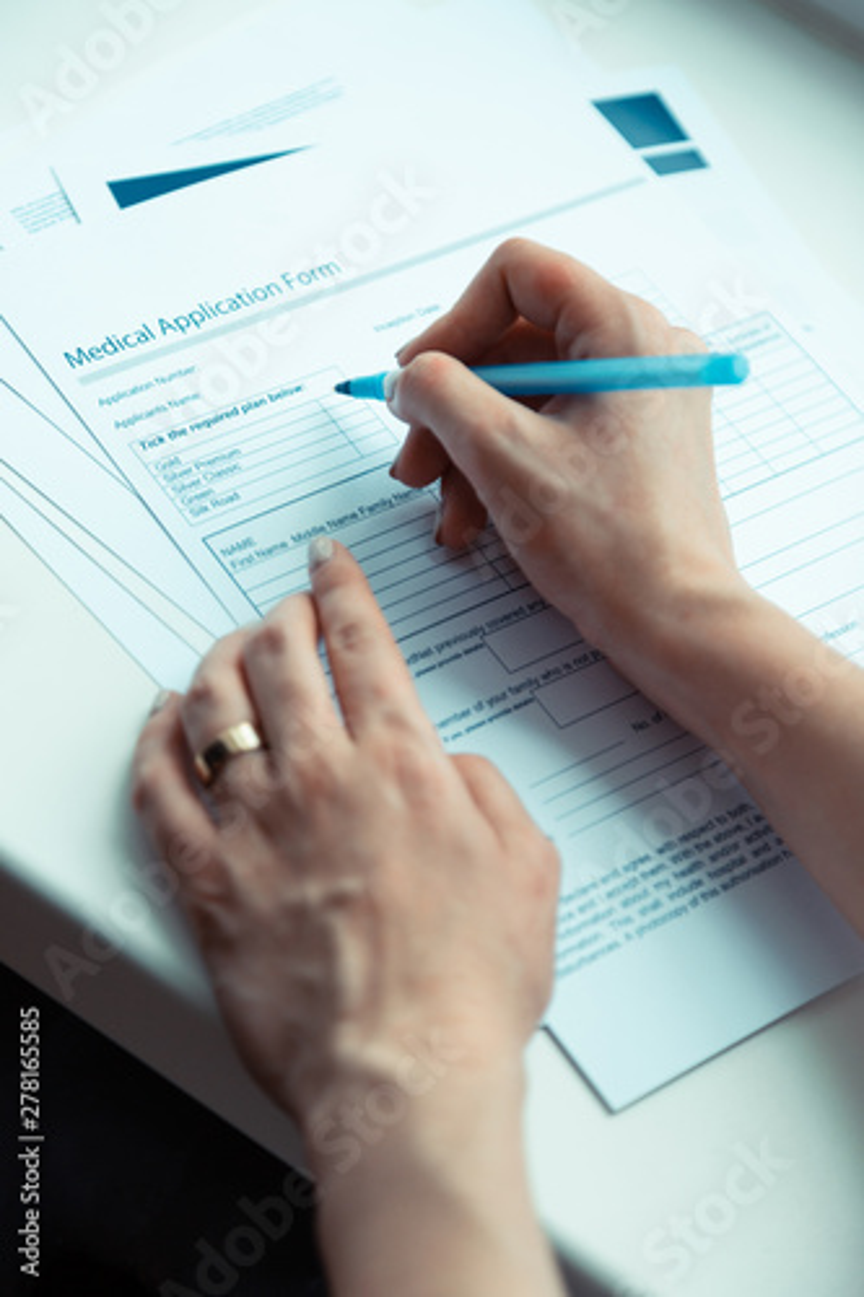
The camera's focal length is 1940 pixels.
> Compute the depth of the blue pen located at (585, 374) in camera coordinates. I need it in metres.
It's 0.625m away.
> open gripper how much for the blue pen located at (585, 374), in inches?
Probably around 0.3in.
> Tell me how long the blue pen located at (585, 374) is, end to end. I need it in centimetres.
Roughly 13.2cm at its longest.
